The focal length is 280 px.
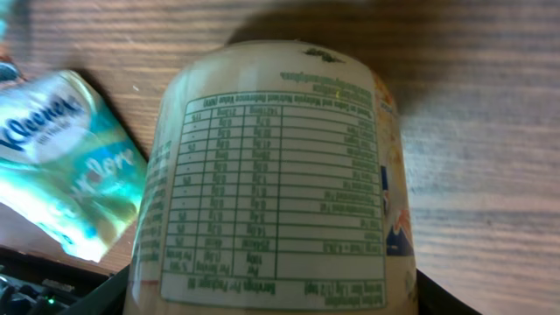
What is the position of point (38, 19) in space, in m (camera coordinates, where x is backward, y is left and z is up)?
(-0.113, 0.096, 0.055)

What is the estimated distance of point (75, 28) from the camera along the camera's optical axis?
0.364 feet

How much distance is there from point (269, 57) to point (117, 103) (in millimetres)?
99

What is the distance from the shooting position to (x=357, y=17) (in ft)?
0.268

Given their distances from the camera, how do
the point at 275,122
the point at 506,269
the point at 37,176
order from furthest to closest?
the point at 506,269
the point at 37,176
the point at 275,122

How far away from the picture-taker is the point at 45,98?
108mm

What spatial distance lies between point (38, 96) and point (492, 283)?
221 mm

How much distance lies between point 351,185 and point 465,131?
0.061m

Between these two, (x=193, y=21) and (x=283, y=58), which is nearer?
(x=283, y=58)

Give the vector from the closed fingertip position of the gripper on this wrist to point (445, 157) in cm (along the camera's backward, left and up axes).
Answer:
(-0.8, -6.2, 3.4)

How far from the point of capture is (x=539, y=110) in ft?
0.275

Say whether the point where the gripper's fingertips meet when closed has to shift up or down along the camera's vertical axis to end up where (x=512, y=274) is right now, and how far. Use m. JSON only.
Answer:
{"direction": "down", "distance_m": 0.021}

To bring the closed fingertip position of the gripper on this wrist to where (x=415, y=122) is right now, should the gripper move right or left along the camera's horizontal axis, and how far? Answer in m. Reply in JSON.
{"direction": "right", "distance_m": 0.048}

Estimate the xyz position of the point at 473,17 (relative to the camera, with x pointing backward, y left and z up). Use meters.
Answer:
(-0.074, -0.052, 0.036)

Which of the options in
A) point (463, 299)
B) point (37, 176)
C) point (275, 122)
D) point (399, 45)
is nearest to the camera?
point (275, 122)

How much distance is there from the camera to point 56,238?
126mm

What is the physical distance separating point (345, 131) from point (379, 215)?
0.020 meters

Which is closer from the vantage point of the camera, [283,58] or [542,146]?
[283,58]

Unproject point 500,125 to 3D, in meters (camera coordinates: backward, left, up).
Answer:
(-0.090, -0.071, 0.010)

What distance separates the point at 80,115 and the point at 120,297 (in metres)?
0.086

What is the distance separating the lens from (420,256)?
14.4cm

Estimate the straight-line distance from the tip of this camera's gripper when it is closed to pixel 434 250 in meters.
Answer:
0.089

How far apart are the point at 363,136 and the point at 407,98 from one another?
38 mm

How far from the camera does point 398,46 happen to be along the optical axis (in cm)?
8.3

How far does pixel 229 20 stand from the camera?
0.092m

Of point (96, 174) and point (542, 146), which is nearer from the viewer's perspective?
point (542, 146)

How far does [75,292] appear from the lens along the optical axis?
31.8cm
